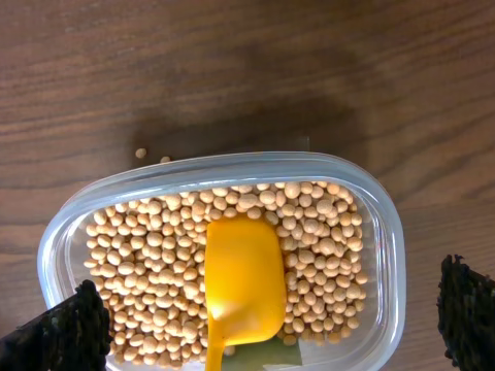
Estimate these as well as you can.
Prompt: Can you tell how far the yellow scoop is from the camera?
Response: 15.6 centimeters

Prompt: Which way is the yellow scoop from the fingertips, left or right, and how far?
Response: 0.7 centimeters left

